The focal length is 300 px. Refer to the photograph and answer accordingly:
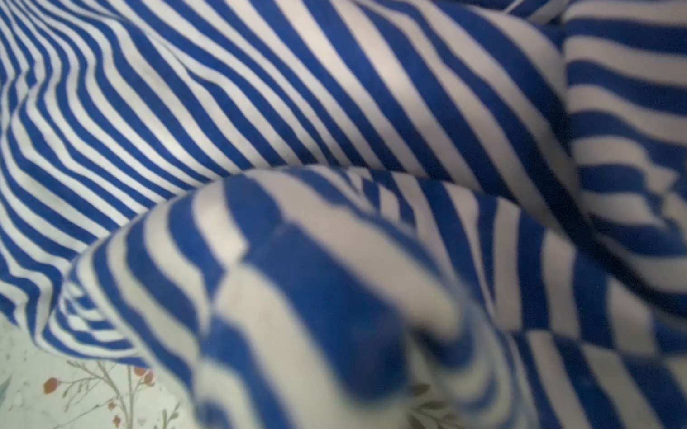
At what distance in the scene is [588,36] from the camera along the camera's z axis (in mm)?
71

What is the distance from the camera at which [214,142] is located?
9.6 cm

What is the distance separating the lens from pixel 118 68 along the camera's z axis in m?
0.098

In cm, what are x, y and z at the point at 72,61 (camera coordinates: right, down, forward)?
(-10.0, -5.3, 10.4)

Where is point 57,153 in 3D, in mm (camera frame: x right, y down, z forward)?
(-107, -21, 108)

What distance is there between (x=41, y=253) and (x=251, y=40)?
12.3cm

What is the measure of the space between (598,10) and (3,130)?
0.645 ft

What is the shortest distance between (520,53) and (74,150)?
0.149 metres

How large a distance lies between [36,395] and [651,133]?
0.753 ft

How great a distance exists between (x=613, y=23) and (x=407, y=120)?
49 mm

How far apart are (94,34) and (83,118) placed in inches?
1.10

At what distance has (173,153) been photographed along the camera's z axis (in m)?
0.100

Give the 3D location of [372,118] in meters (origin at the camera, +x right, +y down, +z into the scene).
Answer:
(0.008, -0.025, 0.084)

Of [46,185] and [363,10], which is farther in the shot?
[46,185]

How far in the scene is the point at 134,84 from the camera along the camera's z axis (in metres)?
0.098

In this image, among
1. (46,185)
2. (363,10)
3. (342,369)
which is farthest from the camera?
(46,185)

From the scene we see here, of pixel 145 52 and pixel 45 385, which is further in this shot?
pixel 45 385

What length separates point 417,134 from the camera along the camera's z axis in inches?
3.29

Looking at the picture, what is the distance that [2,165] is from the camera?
11.1cm

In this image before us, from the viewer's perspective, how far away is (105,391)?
12.4 centimetres

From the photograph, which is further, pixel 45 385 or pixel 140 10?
pixel 45 385

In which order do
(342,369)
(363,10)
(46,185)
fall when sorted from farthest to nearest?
(46,185) > (363,10) > (342,369)

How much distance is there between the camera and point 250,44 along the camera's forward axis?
8.5 centimetres
